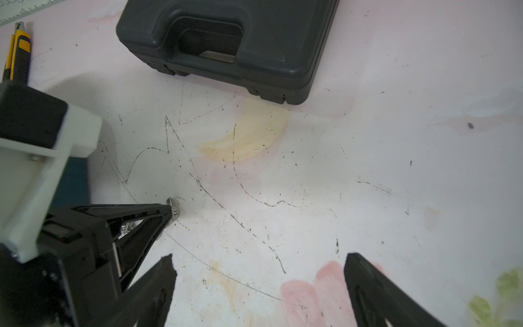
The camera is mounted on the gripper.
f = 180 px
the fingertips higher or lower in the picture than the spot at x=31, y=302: Higher
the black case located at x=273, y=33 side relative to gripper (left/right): Right
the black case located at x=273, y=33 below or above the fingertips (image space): Above
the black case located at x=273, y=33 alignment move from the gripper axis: Right: 1.1 cm, up: 10.9 cm
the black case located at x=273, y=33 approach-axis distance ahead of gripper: 12.8 cm
